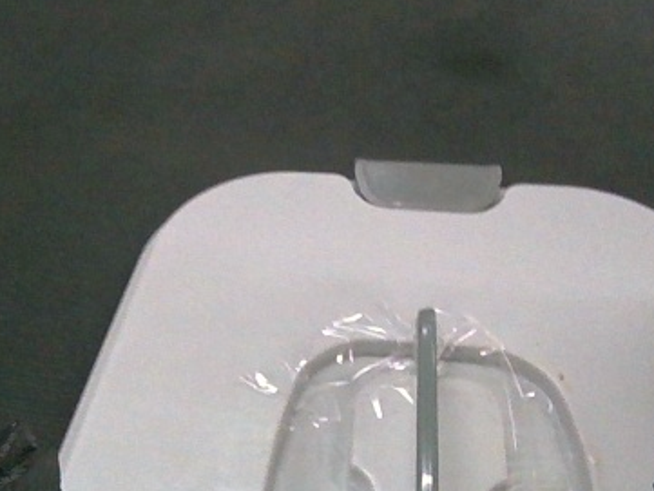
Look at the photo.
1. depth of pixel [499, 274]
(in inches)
9.8 in
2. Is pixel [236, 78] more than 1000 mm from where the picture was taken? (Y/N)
N
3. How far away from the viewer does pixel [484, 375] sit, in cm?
21.2 cm
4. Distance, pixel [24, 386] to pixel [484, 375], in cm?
16.8 cm
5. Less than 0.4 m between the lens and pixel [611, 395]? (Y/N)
Y
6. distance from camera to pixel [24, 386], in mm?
265 mm
